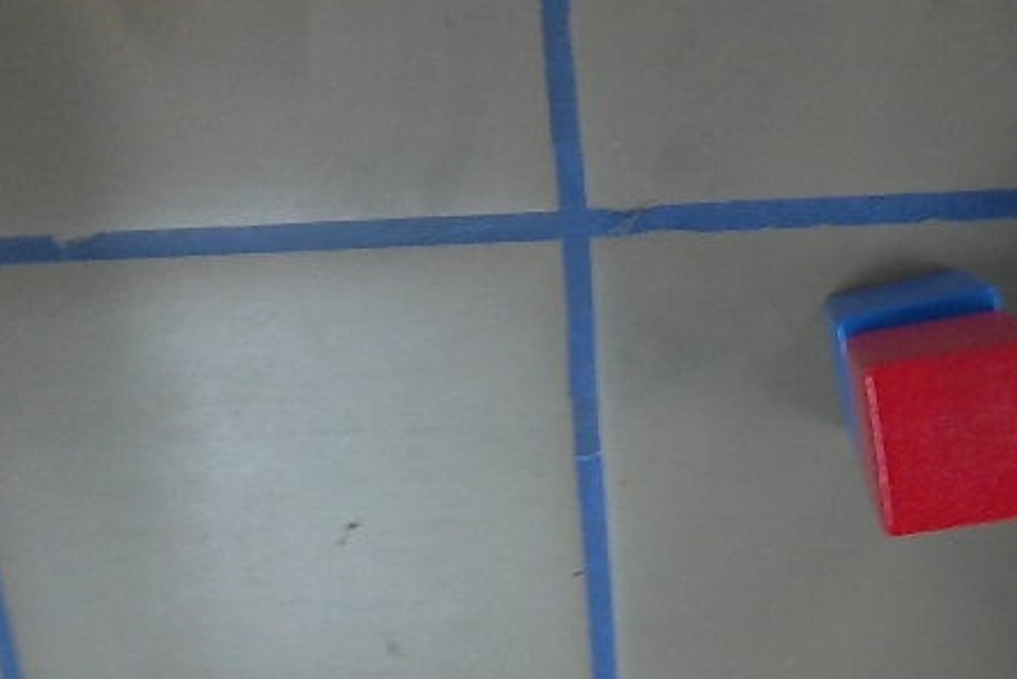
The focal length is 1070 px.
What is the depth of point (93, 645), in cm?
43.1
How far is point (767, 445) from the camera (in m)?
0.39
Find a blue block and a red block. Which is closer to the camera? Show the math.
Blue block: pixel (937, 295), depth ≈ 32.7 cm
Red block: pixel (958, 392), depth ≈ 28.4 cm
Compare the depths: 28.4 < 32.7
Closer: red block
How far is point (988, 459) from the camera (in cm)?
28.9
